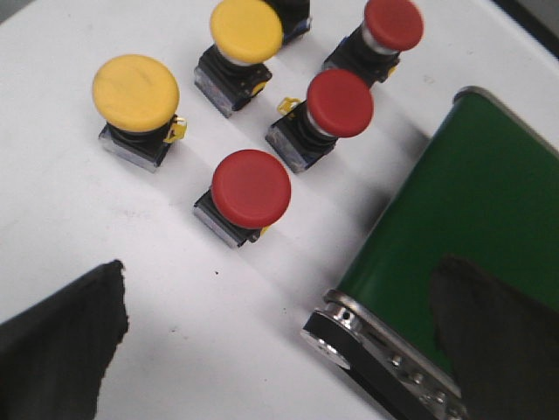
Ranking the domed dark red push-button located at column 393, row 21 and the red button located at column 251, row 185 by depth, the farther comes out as the domed dark red push-button.
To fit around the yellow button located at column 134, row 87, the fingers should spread 1.5 in.
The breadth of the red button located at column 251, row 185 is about 1.5 in.
